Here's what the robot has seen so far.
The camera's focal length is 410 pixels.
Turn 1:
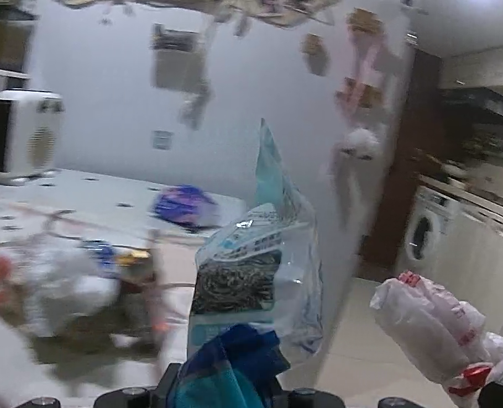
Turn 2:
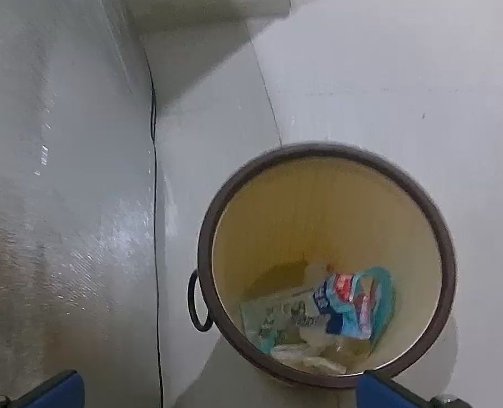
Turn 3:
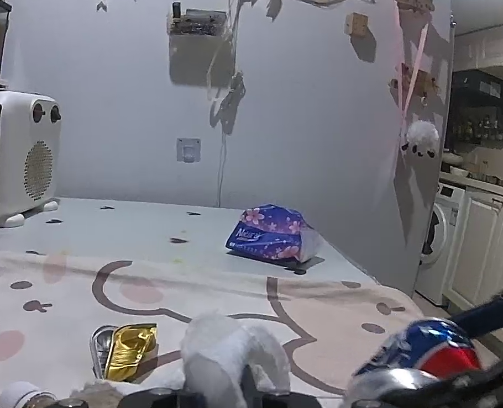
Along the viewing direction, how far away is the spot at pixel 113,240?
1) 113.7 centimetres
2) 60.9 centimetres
2

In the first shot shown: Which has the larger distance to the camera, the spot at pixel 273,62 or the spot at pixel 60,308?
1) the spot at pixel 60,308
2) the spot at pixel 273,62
2

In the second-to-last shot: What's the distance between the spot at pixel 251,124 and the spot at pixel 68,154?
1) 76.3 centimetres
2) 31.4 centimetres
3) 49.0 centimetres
3

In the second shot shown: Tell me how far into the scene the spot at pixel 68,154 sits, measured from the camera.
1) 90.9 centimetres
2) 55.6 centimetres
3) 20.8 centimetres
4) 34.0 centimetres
4

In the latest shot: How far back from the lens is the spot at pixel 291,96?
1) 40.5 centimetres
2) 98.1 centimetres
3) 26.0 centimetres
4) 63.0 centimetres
2

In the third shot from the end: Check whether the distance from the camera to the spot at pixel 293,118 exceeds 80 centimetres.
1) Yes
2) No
1

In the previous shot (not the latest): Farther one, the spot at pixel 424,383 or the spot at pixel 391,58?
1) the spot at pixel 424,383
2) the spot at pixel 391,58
2

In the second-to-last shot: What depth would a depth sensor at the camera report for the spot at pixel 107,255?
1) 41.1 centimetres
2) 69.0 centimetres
1

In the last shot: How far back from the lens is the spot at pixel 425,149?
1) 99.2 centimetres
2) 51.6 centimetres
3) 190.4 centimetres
1

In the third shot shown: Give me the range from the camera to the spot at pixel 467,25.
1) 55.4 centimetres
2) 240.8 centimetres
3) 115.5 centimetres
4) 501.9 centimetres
2

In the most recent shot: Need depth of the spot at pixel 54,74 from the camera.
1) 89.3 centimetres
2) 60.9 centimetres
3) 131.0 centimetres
1

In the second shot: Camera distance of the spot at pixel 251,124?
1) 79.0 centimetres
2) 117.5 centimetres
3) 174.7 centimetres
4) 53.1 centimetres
1

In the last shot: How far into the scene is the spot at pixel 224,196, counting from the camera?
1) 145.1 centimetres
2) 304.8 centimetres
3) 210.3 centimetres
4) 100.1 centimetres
4

